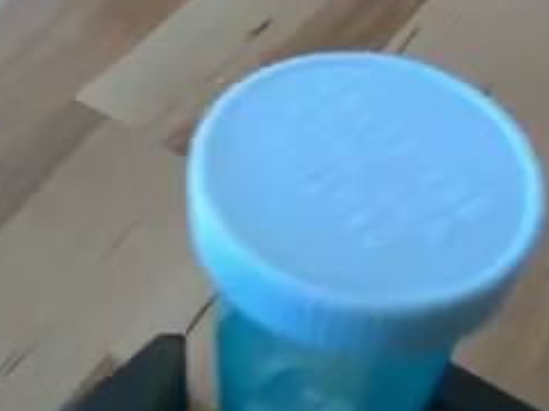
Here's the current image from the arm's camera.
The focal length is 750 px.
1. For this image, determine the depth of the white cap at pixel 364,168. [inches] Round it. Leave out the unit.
2
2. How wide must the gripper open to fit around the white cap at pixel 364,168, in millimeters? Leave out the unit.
26
